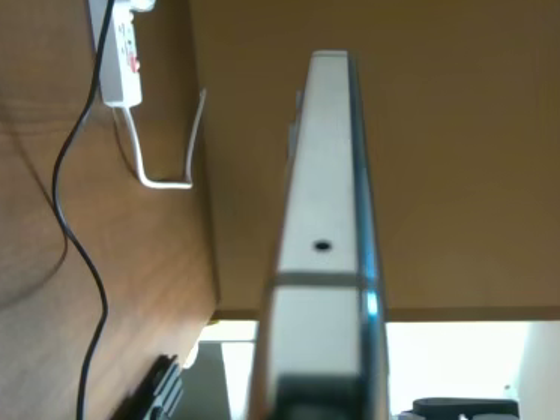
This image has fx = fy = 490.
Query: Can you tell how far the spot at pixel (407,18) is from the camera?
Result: 86.5 centimetres
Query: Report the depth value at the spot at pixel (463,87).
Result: 87.0 centimetres
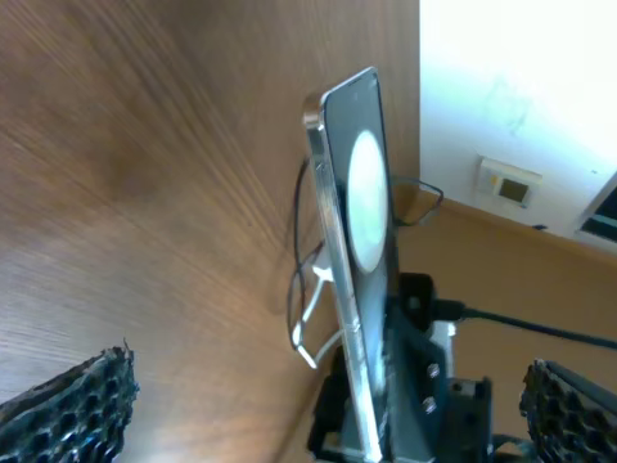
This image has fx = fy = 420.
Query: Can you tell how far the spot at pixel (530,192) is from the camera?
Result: 84.4 centimetres
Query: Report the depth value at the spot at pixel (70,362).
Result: 30.4 centimetres
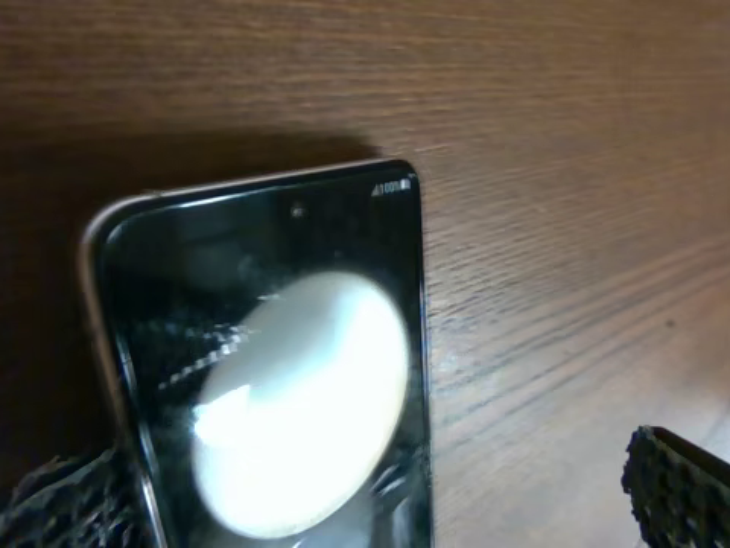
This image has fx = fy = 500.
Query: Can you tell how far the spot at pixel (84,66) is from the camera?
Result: 8.3 centimetres
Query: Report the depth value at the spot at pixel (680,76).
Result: 18.5 centimetres
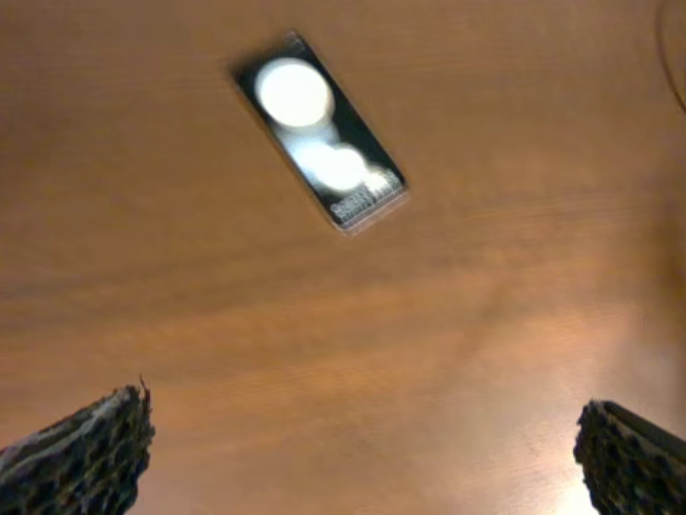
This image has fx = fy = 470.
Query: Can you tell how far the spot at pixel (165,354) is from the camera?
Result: 36.8 centimetres
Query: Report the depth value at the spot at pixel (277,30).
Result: 45.7 centimetres
